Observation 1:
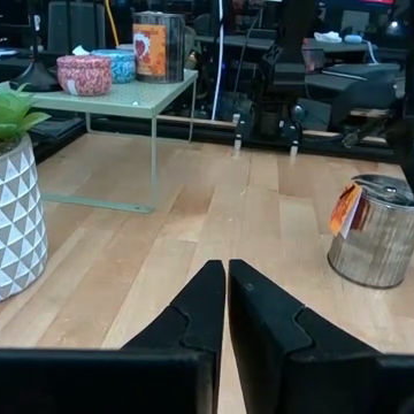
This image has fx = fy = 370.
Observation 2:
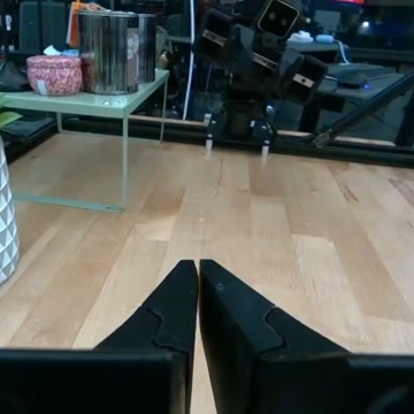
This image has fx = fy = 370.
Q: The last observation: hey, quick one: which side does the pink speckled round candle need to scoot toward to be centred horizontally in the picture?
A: right
